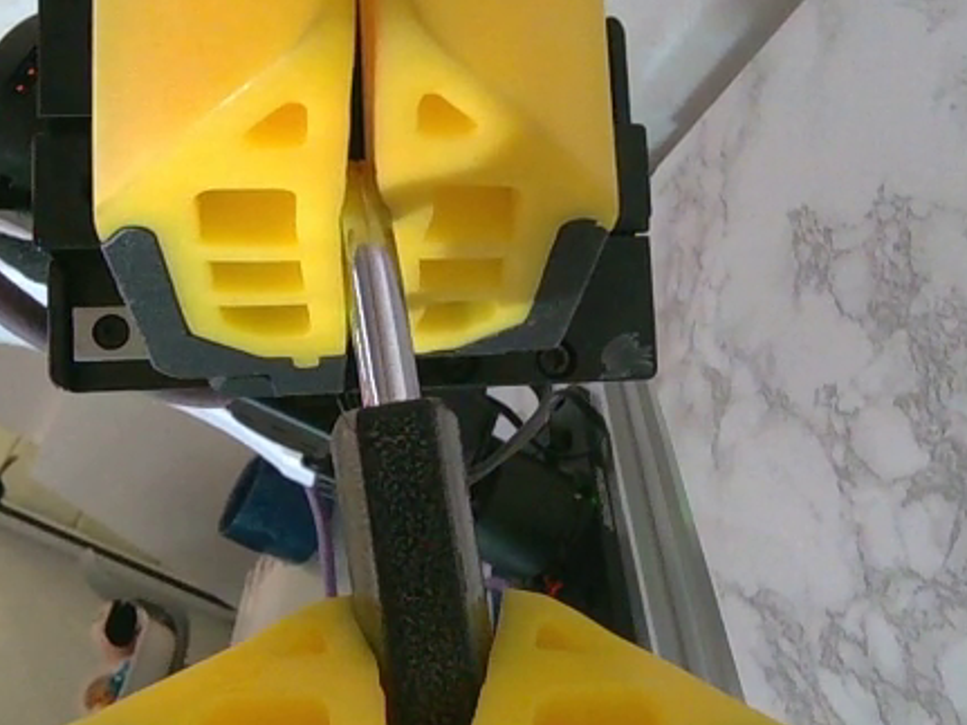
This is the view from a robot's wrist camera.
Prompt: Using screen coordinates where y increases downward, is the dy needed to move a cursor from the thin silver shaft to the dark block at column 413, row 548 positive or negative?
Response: positive

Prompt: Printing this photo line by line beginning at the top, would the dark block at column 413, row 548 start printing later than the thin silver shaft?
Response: yes

